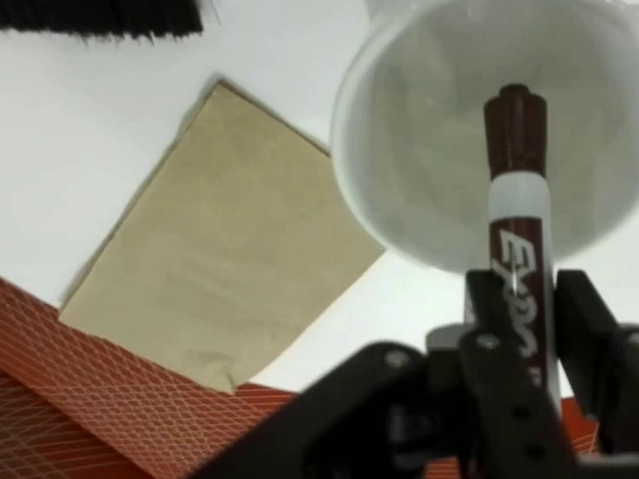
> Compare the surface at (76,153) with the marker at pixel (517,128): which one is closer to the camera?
marker at pixel (517,128)
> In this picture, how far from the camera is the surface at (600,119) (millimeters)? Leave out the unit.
193
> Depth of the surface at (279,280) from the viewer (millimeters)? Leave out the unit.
333
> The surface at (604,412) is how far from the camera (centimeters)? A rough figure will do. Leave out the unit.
13
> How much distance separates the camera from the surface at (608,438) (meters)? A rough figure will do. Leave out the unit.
0.12
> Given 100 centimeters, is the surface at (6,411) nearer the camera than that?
yes
